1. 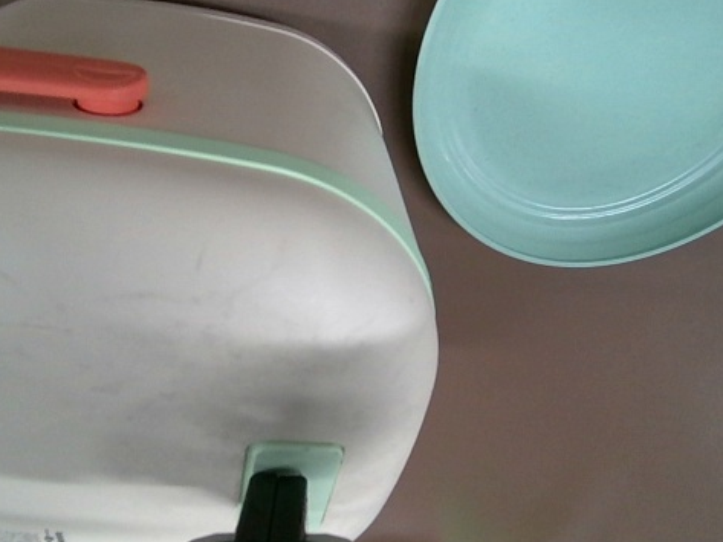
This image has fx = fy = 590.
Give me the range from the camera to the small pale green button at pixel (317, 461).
It's roughly 15.3 centimetres from the lens.
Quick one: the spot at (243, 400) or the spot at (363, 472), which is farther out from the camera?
The spot at (363, 472) is deeper.
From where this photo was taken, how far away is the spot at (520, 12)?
It's roughly 26.2 centimetres from the lens.
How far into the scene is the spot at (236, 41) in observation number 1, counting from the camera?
Estimated at 20.9 centimetres.
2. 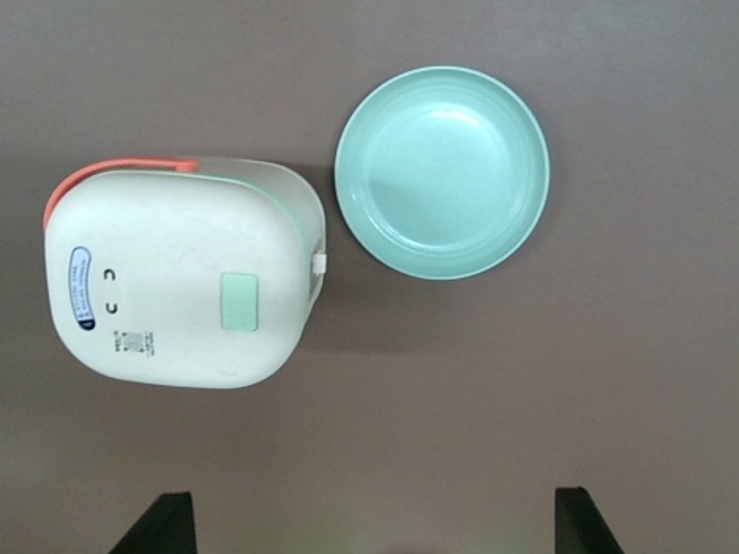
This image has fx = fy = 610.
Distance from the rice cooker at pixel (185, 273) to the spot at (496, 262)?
Straight line: 28.9 centimetres.
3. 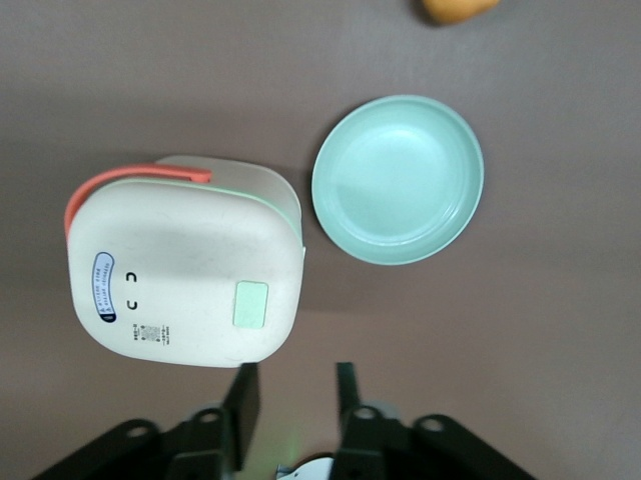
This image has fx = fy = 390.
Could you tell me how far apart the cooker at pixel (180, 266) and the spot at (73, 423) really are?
~48.7 centimetres
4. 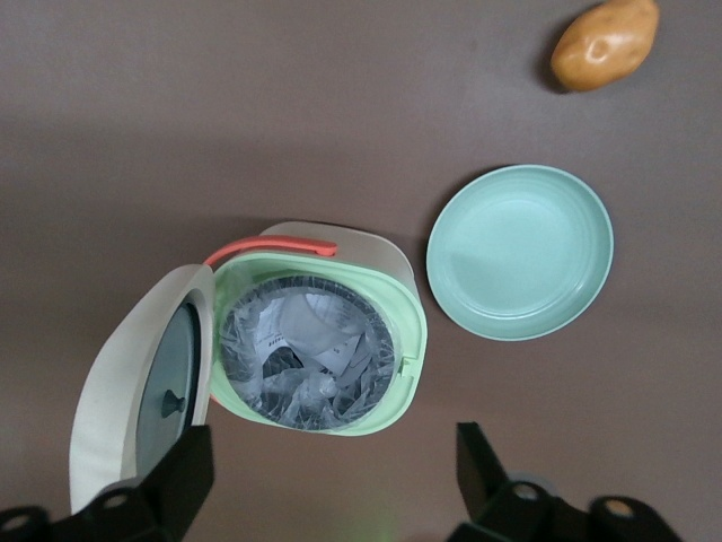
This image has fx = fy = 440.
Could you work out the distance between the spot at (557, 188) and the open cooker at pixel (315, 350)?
About 30.7 centimetres apart.
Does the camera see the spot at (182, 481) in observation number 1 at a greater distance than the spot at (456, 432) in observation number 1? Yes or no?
no
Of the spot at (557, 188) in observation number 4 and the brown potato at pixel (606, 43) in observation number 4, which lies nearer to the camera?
It looks like the brown potato at pixel (606, 43) in observation number 4 is nearer.
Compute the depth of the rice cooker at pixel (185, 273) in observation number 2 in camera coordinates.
Estimated at 44.3 centimetres.
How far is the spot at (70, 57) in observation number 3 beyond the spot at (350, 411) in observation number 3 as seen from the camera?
Close to 29.0 centimetres.
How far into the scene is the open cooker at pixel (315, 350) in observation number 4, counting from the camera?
Estimated at 33.4 centimetres.
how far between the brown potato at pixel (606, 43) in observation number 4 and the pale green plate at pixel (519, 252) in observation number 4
The distance is about 21.3 centimetres.
